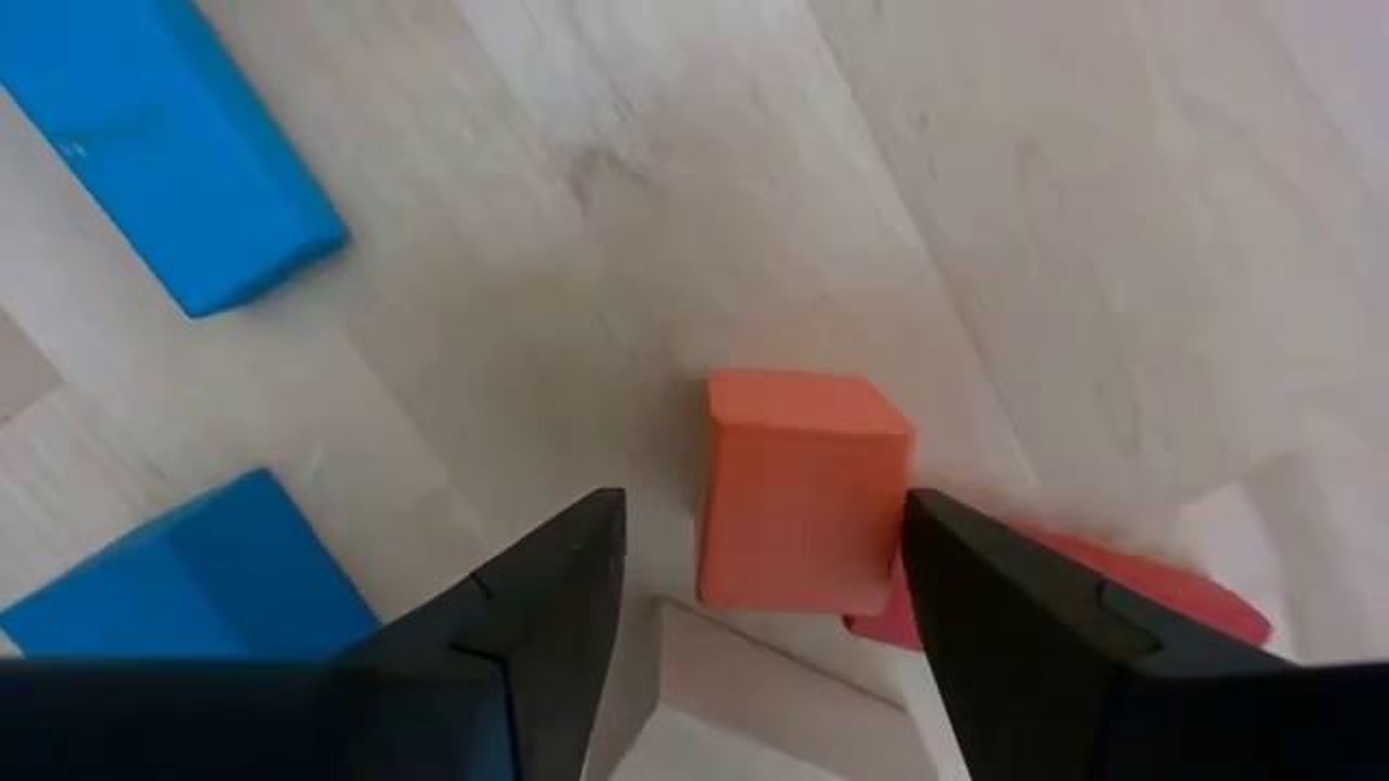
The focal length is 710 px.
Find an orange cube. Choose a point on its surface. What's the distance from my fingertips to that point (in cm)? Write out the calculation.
Where the fingertips would meet: pixel (766, 516), depth ≈ 10.9 cm
Orange cube: pixel (801, 489), depth ≈ 10.3 cm
Forward = object depth - fingertip depth = 10.3 - 10.9 = -0.6 cm
Right of the fingertips ≈ 0.5 cm
Down from the fingertips ≈ -0.5 cm
Straight-line distance = √(forward² + right² + down²) = √((-0.6)² + 0.5² + (-0.5)²) = 0.9 cm
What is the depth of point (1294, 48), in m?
0.115
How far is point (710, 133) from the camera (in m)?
0.116
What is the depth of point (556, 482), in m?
0.132
